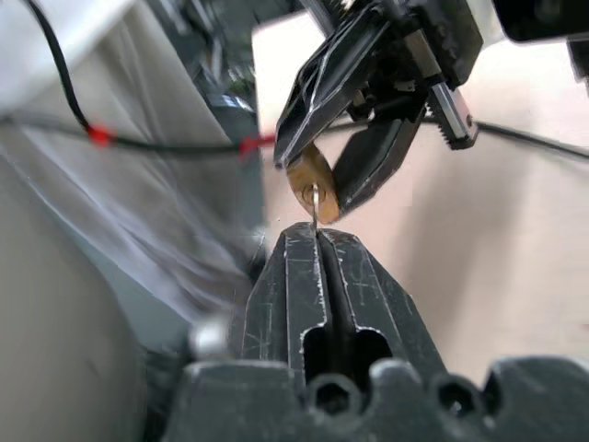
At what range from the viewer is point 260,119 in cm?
40.4

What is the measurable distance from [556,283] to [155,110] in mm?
661

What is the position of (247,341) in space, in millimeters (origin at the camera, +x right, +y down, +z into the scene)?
(-7, 21, 61)

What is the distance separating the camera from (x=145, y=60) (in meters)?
0.612

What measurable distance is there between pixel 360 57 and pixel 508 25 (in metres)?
0.061

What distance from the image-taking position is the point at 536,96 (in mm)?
287

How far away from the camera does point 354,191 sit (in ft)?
0.434

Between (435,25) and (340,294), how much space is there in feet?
0.361

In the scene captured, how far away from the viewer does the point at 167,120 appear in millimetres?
705

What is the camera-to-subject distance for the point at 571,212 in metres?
0.217

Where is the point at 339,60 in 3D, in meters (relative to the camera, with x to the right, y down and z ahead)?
(0.016, -0.053, 0.122)

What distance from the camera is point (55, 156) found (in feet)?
1.725

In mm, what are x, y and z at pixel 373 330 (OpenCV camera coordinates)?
(14, 19, 61)

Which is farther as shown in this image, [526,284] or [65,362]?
[526,284]

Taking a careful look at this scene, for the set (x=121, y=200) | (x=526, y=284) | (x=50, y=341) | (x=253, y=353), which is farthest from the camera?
(x=121, y=200)

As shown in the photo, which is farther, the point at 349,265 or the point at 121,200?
the point at 121,200

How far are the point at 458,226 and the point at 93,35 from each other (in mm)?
502

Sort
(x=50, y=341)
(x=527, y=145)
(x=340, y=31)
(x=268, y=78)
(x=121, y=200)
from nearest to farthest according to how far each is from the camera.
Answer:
(x=340, y=31), (x=50, y=341), (x=527, y=145), (x=268, y=78), (x=121, y=200)

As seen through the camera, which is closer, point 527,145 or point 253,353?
point 253,353

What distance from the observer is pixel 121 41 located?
540 mm

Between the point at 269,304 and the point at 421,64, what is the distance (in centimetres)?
11.9

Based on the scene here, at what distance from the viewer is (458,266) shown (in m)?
0.219

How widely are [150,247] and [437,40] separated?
2.375 feet
